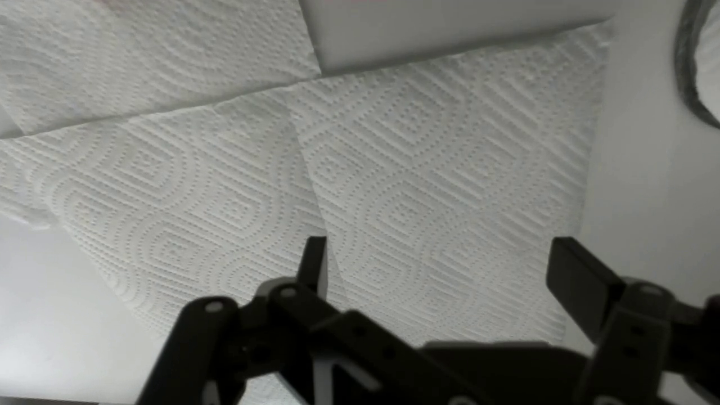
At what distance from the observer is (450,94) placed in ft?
0.653

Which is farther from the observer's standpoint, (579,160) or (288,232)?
(288,232)

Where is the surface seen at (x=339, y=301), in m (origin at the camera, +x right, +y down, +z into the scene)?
(-0.015, 0.068, 0.288)

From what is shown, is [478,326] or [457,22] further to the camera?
[478,326]

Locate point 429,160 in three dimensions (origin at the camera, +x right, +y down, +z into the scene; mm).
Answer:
(36, -24, 221)

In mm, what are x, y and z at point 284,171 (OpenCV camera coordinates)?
(-42, -18, 225)

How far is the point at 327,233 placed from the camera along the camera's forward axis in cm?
25.2

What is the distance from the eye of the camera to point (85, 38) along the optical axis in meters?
0.182

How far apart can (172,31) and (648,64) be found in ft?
0.706

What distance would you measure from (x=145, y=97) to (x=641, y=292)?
0.214 m

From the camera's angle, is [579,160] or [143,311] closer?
[579,160]

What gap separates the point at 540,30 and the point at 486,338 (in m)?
0.223

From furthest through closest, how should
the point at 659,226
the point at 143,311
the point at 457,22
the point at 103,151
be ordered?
1. the point at 143,311
2. the point at 659,226
3. the point at 103,151
4. the point at 457,22

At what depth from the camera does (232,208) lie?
0.784 feet

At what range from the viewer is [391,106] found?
0.664 feet

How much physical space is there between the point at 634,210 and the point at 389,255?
14.5 cm

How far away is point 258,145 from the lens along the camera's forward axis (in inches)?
8.48

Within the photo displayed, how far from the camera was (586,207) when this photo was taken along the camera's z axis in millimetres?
240

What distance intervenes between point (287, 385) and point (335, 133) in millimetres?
131

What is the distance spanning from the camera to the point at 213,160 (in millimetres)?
220

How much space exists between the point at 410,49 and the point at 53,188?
0.207m

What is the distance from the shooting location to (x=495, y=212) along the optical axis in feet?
0.795

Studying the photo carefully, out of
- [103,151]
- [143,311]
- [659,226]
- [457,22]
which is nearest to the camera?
[457,22]
